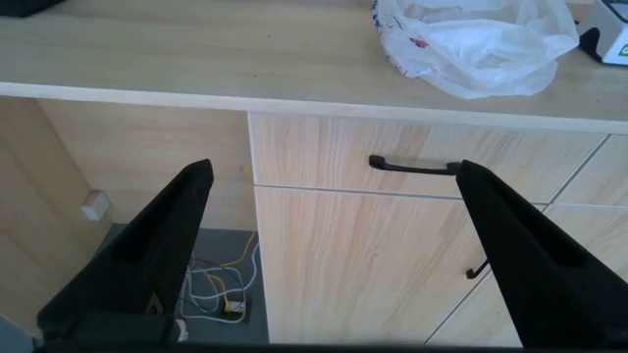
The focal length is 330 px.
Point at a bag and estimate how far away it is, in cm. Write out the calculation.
Position in the image: (471, 39)
Opposite edges: (384, 50), (572, 50)
Span in pixels = 572 - 384 = 188 px
Real span ≈ 20.9 cm
Distance = focal length × real span / span in pixels = 330 × 20.9 / 188 = 36.7 cm
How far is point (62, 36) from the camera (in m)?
0.460
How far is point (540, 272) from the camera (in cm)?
8.4
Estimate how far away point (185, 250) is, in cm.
10.3
